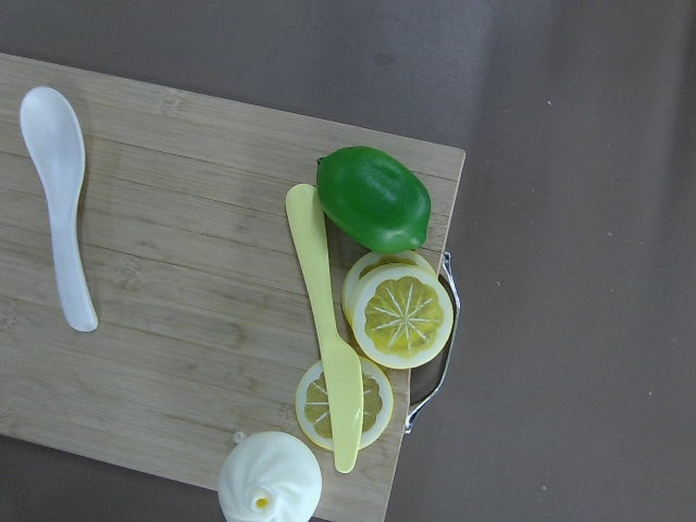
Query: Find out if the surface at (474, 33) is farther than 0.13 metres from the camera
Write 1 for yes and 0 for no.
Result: 1
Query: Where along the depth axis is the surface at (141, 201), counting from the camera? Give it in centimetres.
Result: 31.6 centimetres
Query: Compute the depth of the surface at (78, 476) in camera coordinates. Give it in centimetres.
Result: 32.3 centimetres
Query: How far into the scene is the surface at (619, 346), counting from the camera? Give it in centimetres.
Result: 31.3 centimetres
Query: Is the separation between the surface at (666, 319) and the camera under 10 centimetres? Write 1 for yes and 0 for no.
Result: 0
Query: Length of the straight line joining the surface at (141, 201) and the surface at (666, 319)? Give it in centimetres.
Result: 33.5 centimetres
